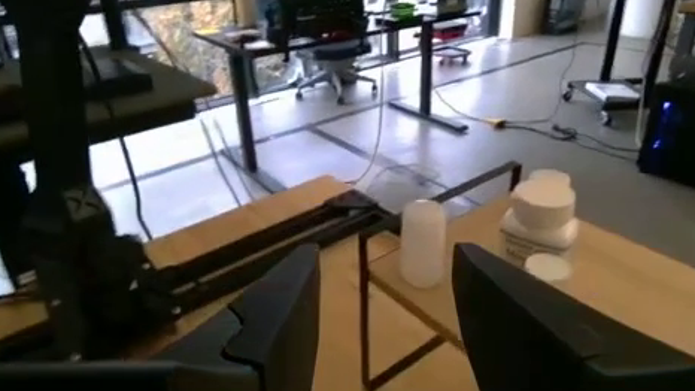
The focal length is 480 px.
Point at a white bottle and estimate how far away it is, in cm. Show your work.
Pixel: (422, 215)
Opposite edges: (422, 200), (422, 287)
Size in pixels = 287 - 200 = 87 px
True size: about 6.7 cm
Depth = focal length * true size / size in pixels = 480 * 6.7 / 87 = 37.0 cm
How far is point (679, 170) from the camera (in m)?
2.494
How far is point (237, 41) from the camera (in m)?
2.337
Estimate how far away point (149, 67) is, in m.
1.063
